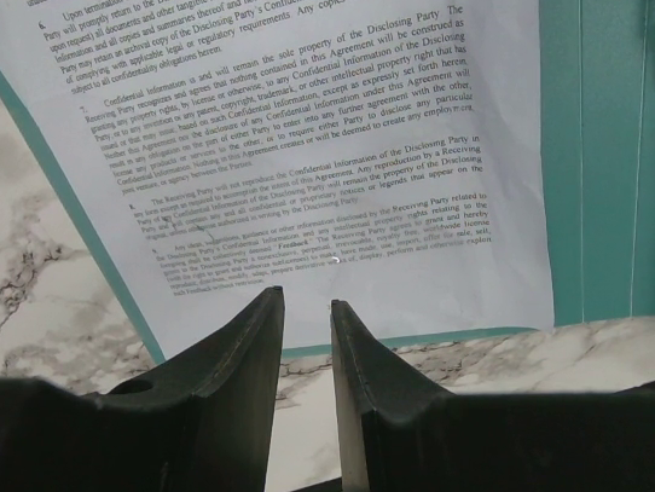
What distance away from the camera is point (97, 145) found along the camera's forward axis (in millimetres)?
212

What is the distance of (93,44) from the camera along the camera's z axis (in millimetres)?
189

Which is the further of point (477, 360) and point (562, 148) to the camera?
point (477, 360)

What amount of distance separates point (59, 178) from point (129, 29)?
0.084 meters

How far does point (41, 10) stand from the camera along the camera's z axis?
0.604 feet

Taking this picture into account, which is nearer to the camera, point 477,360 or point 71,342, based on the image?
point 477,360

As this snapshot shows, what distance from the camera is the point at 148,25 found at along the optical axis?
0.598ft

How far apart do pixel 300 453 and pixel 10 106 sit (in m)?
0.256

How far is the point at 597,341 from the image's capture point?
231mm

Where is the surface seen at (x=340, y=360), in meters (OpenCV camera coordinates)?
(0.003, 0.025, 0.102)

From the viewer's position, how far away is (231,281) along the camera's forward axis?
24.1 cm

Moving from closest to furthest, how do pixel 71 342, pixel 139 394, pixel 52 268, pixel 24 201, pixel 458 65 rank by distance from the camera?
pixel 139 394, pixel 458 65, pixel 24 201, pixel 52 268, pixel 71 342

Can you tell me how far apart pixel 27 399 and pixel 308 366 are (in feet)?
0.782

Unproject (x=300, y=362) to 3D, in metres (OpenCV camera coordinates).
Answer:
(-0.015, 0.065, 0.264)

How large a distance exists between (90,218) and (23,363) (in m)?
0.137

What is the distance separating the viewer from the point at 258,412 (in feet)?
0.404

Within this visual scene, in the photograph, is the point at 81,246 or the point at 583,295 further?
the point at 81,246

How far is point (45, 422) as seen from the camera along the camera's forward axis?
0.114 ft

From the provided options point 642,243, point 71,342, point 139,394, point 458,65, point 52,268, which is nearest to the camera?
point 139,394

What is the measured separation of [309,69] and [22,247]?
18.5 centimetres

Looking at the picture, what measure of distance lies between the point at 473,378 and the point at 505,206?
0.338 ft

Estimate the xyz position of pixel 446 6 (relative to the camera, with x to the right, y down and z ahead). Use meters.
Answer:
(0.042, -0.084, 0.166)

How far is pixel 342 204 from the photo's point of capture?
0.211 metres
